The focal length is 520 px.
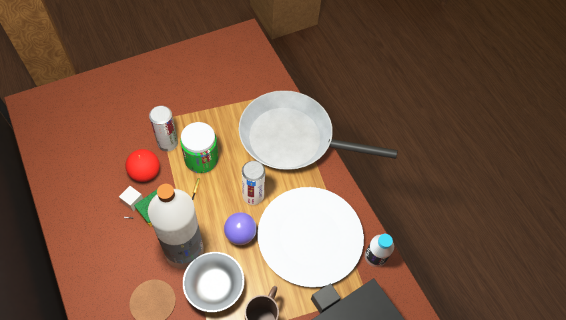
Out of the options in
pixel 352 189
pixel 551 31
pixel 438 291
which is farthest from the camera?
pixel 551 31

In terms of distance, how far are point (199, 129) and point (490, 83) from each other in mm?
1664

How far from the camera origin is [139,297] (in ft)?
3.761

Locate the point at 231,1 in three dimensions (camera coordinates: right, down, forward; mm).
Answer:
(-255, -781, 2576)

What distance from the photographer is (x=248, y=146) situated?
133.2 centimetres

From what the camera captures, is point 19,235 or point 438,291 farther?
point 438,291

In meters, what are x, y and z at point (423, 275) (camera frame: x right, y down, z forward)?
(0.520, 0.426, 1.936)

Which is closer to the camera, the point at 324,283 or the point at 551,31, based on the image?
the point at 324,283

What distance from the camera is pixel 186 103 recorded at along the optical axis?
4.634 ft

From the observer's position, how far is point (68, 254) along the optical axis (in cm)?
118.9

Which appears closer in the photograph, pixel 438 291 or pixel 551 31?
pixel 438 291

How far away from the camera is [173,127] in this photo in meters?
1.266

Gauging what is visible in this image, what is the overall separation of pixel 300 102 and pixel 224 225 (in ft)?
1.352

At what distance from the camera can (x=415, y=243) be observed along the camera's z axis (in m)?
1.996

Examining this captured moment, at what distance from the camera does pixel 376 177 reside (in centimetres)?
213.1

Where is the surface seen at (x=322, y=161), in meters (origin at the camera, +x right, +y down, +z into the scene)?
(0.102, 0.003, 1.346)

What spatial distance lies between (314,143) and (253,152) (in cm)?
16.2

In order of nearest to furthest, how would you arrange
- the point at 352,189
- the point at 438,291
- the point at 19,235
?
the point at 19,235 → the point at 352,189 → the point at 438,291

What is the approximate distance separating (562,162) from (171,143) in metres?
1.720

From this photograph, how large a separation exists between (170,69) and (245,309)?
738 millimetres

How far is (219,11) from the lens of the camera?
8.329 feet

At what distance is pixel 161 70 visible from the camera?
1464mm

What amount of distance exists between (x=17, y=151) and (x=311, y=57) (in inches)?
54.30
